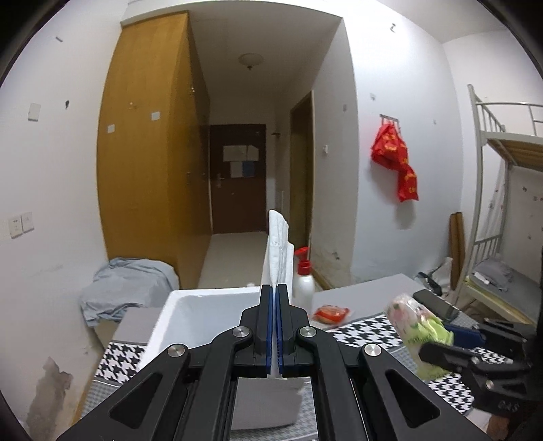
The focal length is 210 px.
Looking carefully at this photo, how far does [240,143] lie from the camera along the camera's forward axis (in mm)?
3543

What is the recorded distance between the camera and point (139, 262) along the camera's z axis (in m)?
1.235

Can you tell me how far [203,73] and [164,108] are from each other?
5.780 feet

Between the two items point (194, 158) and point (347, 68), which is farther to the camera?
point (194, 158)

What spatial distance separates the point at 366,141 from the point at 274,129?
2.734 m

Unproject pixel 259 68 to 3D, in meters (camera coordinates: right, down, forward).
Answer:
(-0.180, -2.220, 2.104)

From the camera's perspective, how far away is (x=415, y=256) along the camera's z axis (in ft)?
5.425

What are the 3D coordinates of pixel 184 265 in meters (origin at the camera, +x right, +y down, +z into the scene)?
(-0.718, 0.236, 1.586)

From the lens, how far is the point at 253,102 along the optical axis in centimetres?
334.8

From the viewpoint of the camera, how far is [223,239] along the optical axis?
11.841 feet

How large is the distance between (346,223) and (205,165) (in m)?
2.491

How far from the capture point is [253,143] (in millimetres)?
3588

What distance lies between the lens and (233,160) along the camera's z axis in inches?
141.95

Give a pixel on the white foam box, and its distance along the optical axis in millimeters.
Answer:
(176, 326), 260 millimeters

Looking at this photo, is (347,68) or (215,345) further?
(347,68)

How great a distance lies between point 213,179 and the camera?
3633 millimetres

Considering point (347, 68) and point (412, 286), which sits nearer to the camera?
point (412, 286)

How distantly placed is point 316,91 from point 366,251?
1653mm
